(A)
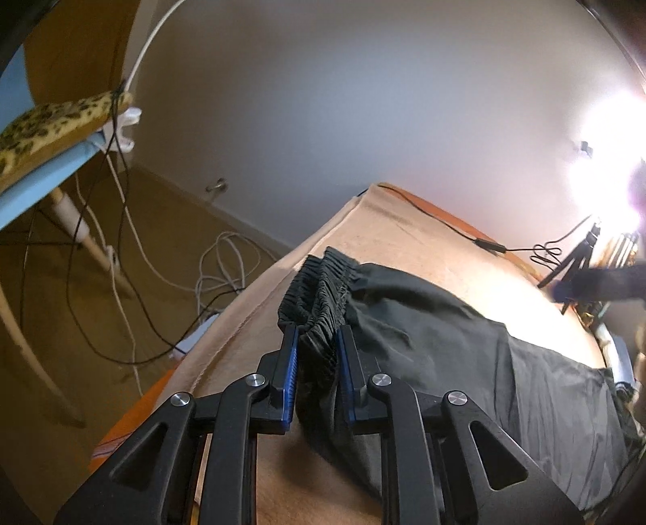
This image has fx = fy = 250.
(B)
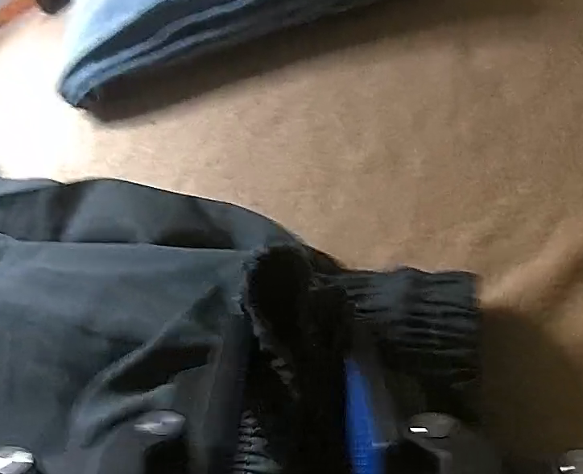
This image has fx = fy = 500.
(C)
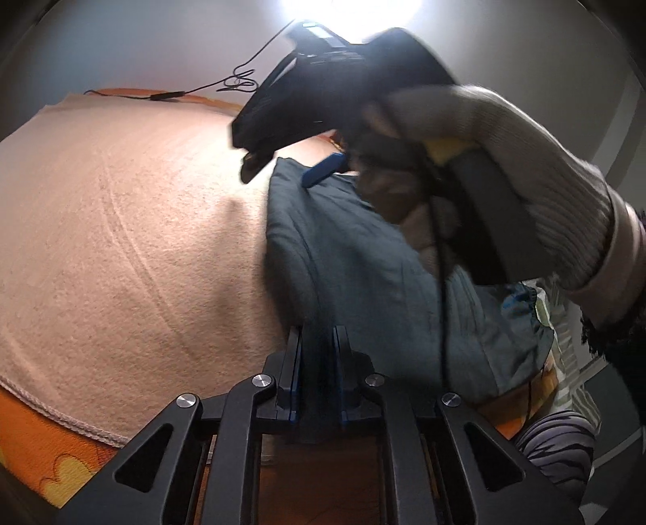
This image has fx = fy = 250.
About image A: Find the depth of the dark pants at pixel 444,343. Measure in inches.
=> 6.2 inches
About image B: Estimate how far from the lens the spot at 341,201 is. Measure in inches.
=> 7.7 inches
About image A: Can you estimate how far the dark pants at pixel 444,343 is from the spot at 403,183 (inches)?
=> 18.3 inches
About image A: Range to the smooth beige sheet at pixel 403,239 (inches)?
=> 12.3 inches
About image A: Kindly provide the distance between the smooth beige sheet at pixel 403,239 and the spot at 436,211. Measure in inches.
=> 7.5 inches
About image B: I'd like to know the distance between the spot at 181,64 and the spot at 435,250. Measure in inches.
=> 7.4 inches
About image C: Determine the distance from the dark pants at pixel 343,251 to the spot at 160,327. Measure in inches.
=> 5.4 inches
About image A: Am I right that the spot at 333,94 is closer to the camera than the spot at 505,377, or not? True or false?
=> false
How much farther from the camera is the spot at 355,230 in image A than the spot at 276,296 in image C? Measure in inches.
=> 5.9 inches
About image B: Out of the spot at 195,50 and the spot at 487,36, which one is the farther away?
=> the spot at 195,50
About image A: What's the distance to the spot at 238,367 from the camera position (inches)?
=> 5.2 inches
